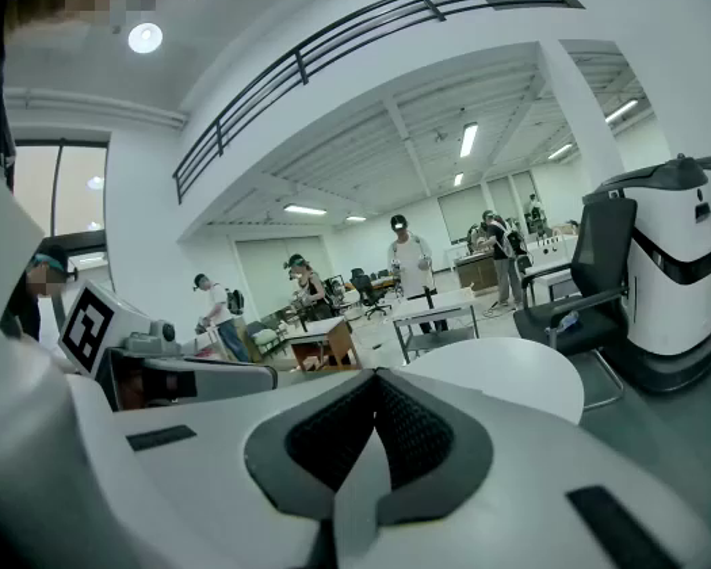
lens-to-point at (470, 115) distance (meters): 2.2
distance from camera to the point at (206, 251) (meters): 3.4
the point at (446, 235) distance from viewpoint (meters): 4.8
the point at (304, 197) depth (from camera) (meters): 3.8
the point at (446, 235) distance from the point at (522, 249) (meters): 2.8
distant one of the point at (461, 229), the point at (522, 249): point at (461, 229)
